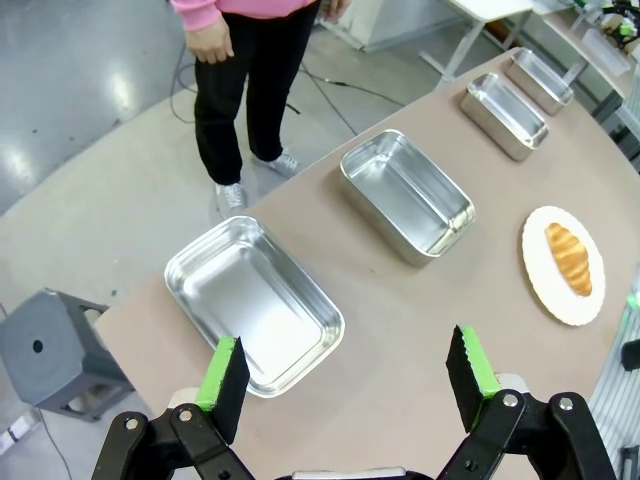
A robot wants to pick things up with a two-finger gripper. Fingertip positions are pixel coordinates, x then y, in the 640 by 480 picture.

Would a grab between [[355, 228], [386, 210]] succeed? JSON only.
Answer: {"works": true}

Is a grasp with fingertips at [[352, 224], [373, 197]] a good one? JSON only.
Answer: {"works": true}

